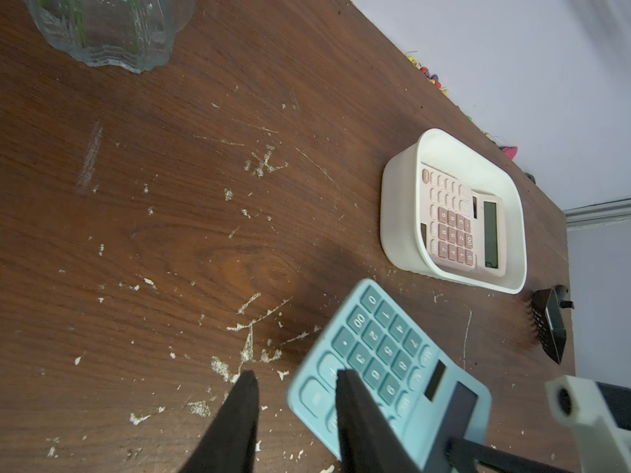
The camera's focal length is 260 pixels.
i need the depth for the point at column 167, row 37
18.0 cm

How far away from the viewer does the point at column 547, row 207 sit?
67.4 cm

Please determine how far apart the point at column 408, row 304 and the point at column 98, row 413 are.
32.8 cm

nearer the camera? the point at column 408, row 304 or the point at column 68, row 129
the point at column 68, row 129

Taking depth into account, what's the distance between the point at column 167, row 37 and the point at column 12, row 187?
14.1 cm

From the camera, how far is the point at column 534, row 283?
57.6 cm

